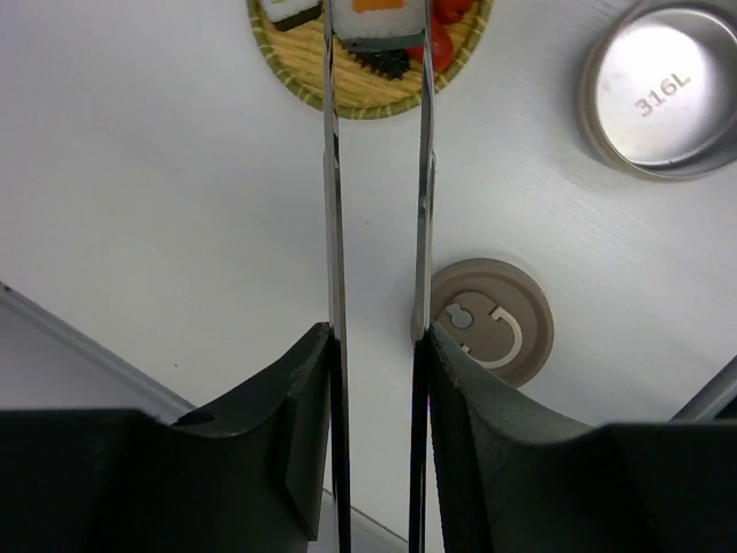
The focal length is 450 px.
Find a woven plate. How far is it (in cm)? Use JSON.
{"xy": [293, 52], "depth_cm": 33.8}
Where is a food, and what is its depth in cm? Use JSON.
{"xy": [441, 39], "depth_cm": 29.7}
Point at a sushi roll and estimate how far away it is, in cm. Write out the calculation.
Position in the image: (366, 25)
Opposite edges: (333, 25), (424, 25)
Span in pixels = 424 - 333 = 91 px
Physical span ≈ 3.6 cm
Distance = focal length · physical span / span in pixels = 450 · 3.6 / 91 = 17.8 cm
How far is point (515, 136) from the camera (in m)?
0.336
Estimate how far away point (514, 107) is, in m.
0.330
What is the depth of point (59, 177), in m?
0.432
